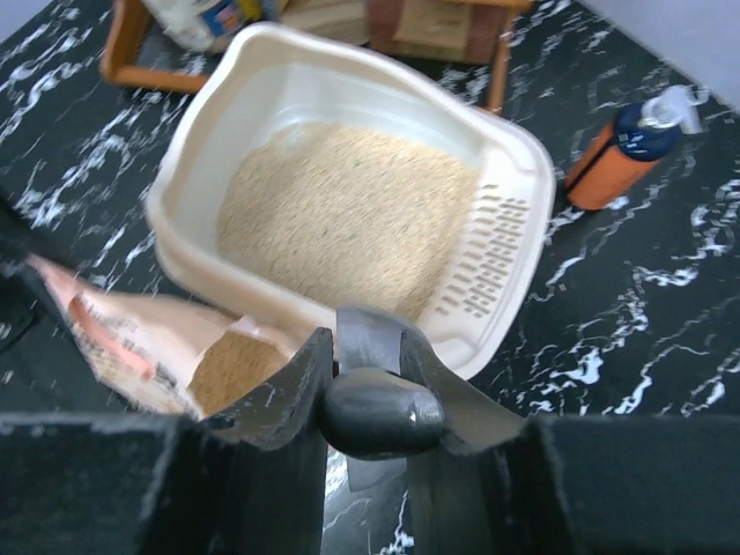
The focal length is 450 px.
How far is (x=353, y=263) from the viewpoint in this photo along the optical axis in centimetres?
50.3

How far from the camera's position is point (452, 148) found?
20.33 inches

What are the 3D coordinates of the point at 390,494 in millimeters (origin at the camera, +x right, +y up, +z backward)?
(16, -221, -470)

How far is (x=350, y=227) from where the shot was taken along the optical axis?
1.662 ft

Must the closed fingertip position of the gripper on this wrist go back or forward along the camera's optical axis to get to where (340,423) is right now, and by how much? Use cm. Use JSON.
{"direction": "back", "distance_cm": 6.0}

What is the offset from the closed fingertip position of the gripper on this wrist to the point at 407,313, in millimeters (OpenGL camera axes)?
(38, -15, -349)

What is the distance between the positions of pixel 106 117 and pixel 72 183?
97 mm

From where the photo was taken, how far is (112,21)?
0.616 meters

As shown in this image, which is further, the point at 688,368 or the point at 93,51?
the point at 93,51

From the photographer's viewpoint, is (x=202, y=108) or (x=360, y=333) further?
(x=202, y=108)

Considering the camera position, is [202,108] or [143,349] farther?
[202,108]

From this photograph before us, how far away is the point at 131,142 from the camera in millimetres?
575

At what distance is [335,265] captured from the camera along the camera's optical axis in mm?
504

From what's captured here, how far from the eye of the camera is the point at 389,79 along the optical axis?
43.5 cm

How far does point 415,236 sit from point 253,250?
0.614 feet

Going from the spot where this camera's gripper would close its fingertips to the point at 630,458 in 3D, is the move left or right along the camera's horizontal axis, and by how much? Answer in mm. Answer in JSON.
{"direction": "right", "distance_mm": 20}

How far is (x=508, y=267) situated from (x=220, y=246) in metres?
0.327

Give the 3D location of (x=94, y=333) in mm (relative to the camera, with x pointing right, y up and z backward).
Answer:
(-142, -26, -227)

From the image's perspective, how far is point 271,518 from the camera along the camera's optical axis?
6.1 centimetres

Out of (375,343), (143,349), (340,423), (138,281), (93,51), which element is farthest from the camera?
(93,51)

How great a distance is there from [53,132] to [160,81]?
0.161 metres

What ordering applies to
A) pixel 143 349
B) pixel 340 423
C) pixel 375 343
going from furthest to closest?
pixel 143 349 → pixel 375 343 → pixel 340 423

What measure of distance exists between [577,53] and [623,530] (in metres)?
0.655

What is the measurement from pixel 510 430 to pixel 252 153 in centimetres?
53.7

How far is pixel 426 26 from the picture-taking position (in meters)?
0.496

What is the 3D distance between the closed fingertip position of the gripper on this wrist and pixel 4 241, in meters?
0.205

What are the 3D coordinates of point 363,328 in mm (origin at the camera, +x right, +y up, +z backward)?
(-4, -15, -147)
